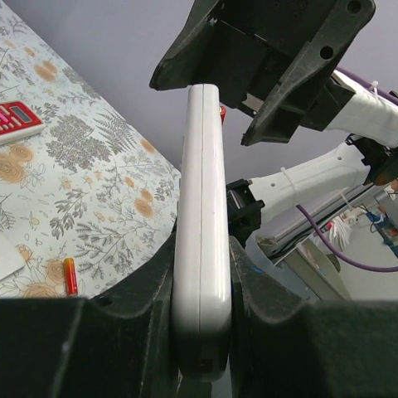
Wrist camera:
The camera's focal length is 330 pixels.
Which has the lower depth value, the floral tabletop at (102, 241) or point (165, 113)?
the floral tabletop at (102, 241)
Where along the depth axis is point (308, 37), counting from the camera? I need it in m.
about 0.218 m
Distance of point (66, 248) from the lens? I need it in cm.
about 37.5 cm
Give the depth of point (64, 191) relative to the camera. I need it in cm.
about 43.5 cm
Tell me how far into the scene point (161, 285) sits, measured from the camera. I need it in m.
about 0.089 m
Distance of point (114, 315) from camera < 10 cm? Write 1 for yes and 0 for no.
1
